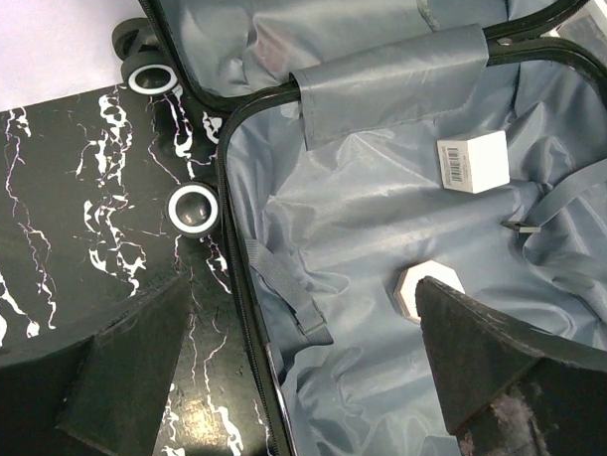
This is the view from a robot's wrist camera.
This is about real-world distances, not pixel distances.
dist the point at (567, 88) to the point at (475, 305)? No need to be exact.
The vector from the point at (567, 88) to the point at (475, 305) has a length of 43cm.
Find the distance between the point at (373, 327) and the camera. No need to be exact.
In camera coordinates, the point at (373, 327) has a depth of 41cm.
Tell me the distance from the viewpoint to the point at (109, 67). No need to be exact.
The estimated depth of the point at (109, 67) from the camera is 44cm.
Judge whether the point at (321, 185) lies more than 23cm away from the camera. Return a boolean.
true
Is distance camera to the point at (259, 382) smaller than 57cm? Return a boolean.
true
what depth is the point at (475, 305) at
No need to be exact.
Along the camera's viewing axis, the point at (475, 305) is 11cm out.
